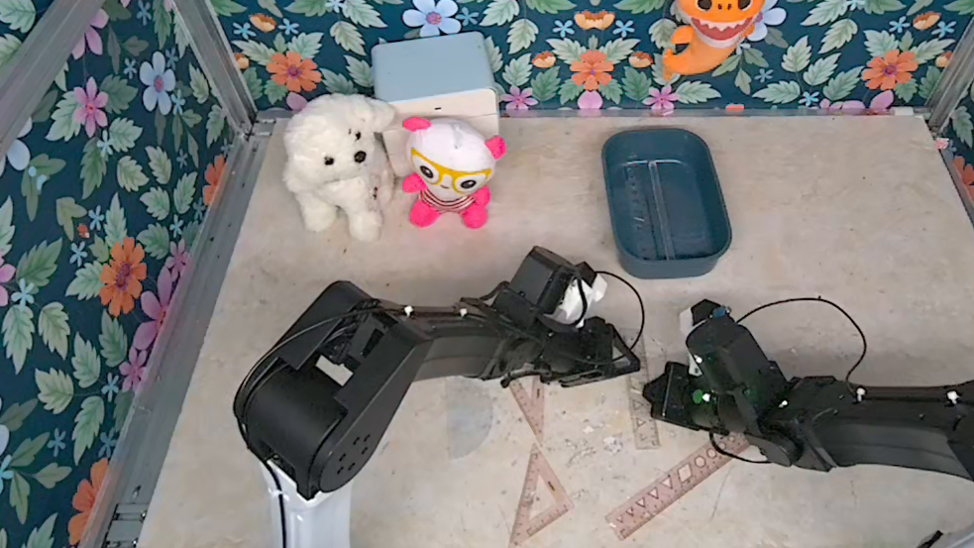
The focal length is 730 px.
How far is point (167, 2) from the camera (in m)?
1.051
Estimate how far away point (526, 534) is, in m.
0.819
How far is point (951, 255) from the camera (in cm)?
106.3
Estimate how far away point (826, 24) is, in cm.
113.7
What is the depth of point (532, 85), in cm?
122.4
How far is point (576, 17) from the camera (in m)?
1.128
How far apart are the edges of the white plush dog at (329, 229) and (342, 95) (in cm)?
21.8
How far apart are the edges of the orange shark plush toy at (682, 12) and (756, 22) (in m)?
0.105
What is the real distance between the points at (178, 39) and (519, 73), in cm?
52.0
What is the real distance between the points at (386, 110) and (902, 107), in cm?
87.1
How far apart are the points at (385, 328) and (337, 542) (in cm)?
20.7
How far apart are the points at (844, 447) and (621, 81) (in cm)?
72.8
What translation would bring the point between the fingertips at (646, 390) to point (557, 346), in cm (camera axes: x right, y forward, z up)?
-11.3, -9.1, 7.7
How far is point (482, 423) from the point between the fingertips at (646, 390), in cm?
21.0
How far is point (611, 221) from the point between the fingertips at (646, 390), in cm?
23.5
